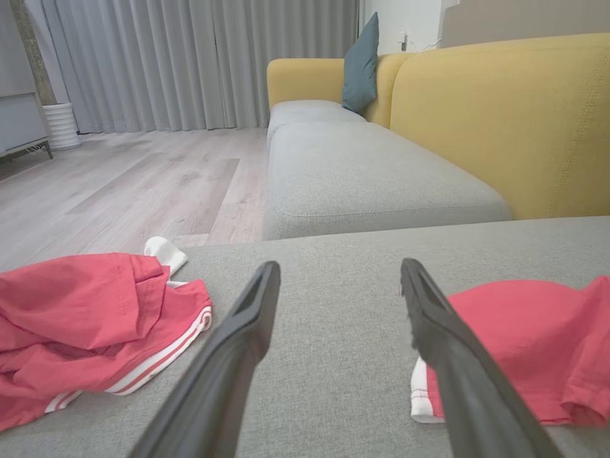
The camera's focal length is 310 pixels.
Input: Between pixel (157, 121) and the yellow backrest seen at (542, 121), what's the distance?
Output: My estimate is 378 cm.
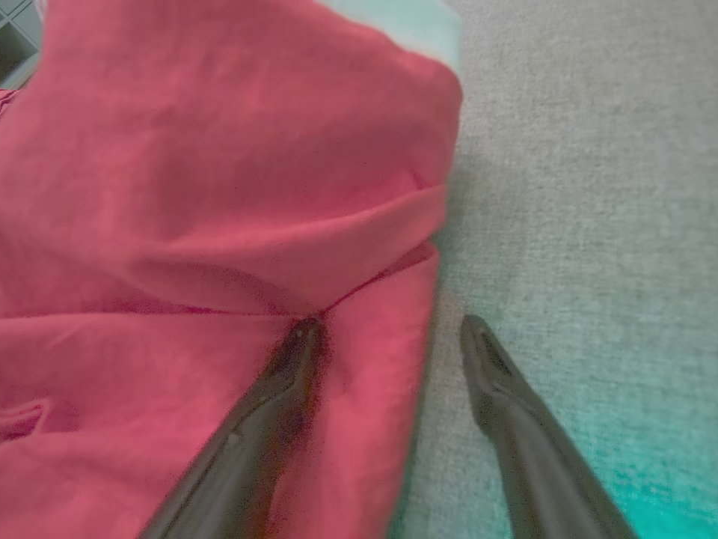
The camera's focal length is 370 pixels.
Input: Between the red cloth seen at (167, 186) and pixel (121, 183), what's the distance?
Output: My estimate is 1 cm.
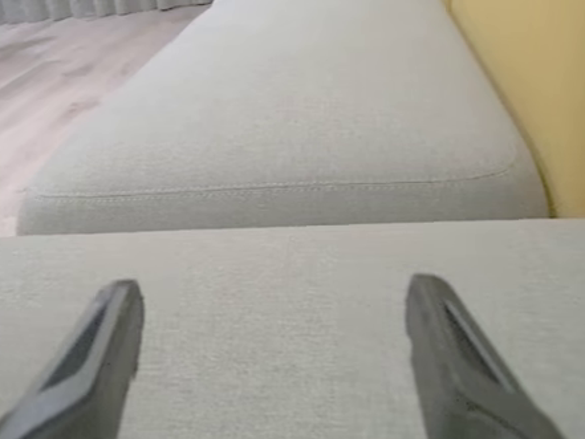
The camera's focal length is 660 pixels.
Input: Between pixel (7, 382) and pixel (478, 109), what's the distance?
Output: My estimate is 59 cm.
